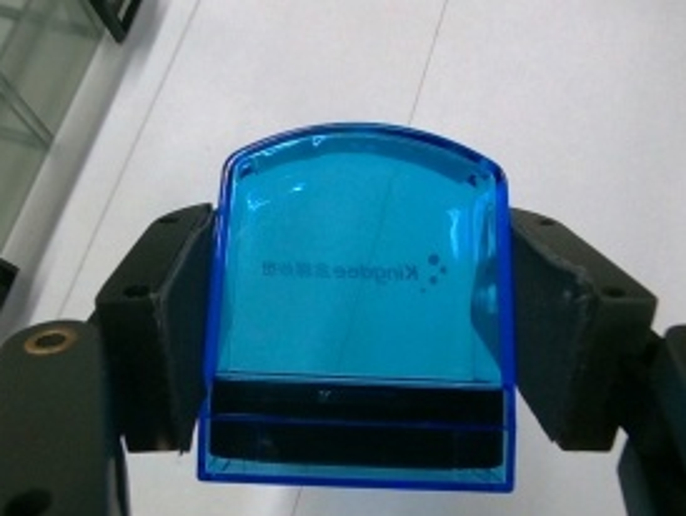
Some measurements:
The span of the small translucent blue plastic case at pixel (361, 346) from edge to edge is 5 centimeters.
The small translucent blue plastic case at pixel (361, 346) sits 9 centimeters from the camera.
